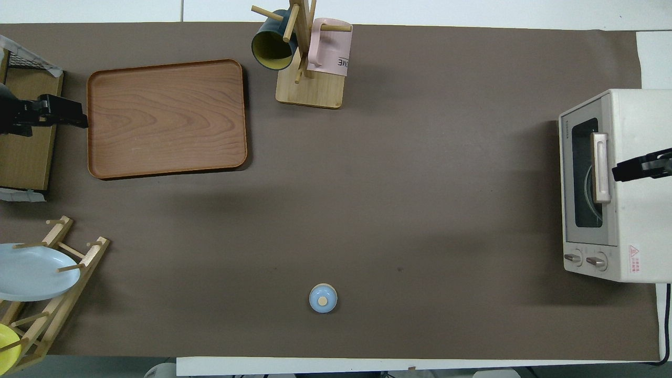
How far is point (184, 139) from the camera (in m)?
0.85
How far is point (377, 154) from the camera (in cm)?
85.5
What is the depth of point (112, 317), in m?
0.82
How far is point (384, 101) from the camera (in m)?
0.88
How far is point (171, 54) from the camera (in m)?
0.88
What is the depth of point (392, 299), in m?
0.83
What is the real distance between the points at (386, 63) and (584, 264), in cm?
62.3
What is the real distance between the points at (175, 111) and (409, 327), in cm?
74.9
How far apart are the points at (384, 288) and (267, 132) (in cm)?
46.2
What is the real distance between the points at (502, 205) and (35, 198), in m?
1.10
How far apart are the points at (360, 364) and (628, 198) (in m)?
0.63
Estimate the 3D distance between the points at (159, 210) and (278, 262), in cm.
30.5
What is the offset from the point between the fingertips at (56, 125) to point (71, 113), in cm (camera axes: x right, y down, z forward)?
7.4, -0.4, -6.8
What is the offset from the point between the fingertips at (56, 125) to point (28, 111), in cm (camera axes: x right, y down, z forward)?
3.8, -0.1, -9.8
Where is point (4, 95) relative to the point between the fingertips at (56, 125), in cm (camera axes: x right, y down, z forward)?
3.5, -1.3, -12.8
